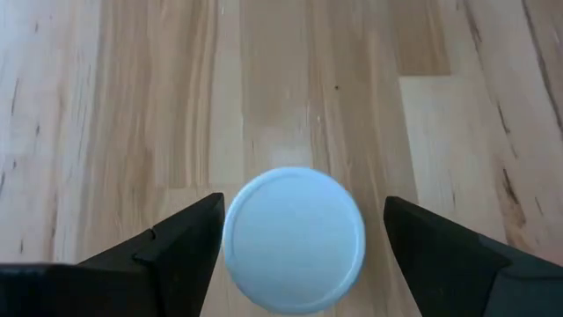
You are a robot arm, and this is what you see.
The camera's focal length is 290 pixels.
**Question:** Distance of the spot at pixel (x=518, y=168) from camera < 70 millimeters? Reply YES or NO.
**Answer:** NO

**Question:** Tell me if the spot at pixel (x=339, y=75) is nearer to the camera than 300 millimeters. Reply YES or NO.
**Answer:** YES

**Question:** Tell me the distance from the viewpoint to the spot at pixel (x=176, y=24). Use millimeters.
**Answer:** 160 millimeters from the camera.

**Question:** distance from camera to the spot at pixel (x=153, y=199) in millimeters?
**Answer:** Estimated at 138 millimeters.

